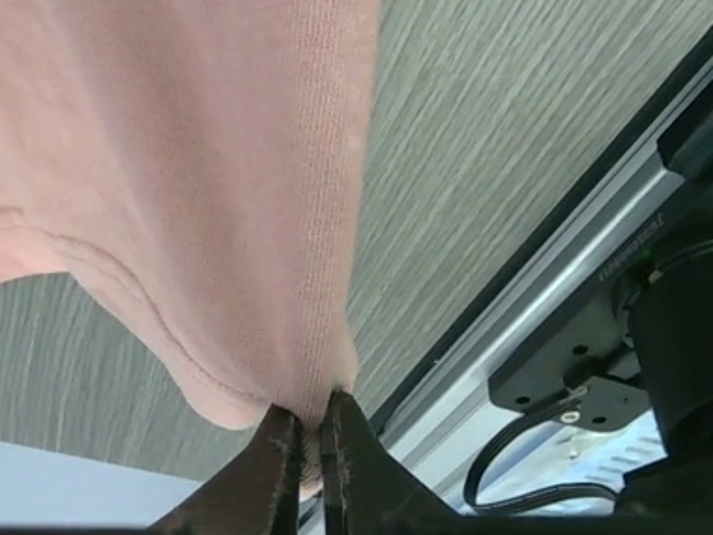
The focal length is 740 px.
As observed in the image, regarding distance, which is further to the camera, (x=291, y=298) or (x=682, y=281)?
(x=682, y=281)

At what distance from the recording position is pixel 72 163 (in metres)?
0.212

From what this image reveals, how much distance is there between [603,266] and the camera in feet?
0.880

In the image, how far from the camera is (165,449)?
1.217 ft

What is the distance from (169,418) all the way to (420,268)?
0.511 feet

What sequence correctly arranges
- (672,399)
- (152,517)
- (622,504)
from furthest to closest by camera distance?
(152,517), (672,399), (622,504)

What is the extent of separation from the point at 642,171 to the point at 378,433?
18.3 centimetres

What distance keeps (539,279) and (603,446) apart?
0.122m

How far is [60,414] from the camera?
0.346 m

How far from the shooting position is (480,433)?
351 millimetres

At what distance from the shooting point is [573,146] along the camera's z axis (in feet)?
0.751

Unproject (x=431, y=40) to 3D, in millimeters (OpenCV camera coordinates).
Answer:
(20, -61, 202)

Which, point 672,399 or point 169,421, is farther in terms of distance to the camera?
point 169,421

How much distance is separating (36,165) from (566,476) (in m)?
0.295

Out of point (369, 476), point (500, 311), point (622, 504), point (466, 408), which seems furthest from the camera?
point (466, 408)

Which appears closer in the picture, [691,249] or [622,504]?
[622,504]

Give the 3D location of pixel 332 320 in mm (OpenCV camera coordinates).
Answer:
(-4, 9, 129)

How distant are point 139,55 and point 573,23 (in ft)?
0.369

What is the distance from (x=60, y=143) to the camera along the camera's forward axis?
0.209 m

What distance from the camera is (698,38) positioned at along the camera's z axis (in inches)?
7.93

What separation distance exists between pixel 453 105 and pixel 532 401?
15.9 cm

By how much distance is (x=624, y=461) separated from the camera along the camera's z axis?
361mm

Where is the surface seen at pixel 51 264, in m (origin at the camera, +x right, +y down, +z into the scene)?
(-0.107, -0.001, 0.255)
